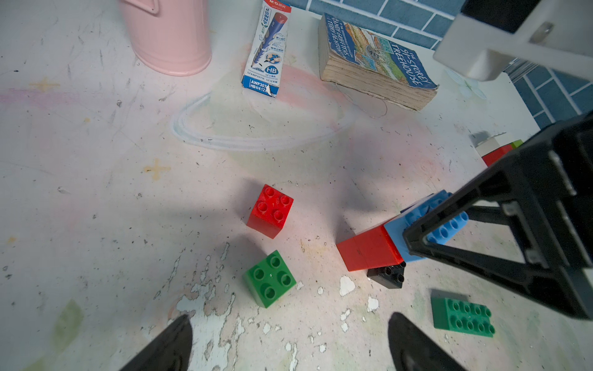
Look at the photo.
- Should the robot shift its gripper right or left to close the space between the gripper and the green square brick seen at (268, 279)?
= left
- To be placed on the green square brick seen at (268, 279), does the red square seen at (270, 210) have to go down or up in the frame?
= down
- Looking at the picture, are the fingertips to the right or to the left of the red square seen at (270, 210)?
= right
